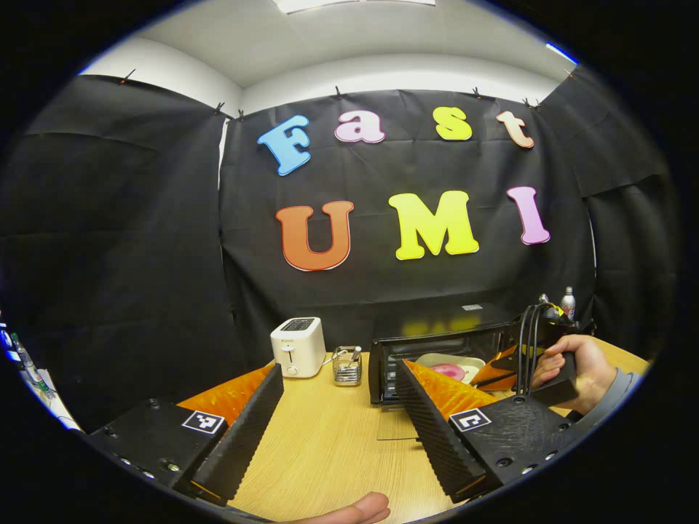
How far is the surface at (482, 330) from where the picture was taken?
36.9 centimetres

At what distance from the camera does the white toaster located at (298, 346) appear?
55.0 centimetres

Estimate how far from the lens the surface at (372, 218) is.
84.5 centimetres

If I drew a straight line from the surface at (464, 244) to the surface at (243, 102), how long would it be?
150.5 centimetres

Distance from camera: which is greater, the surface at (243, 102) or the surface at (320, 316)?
The surface at (243, 102)

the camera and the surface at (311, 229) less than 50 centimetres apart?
No

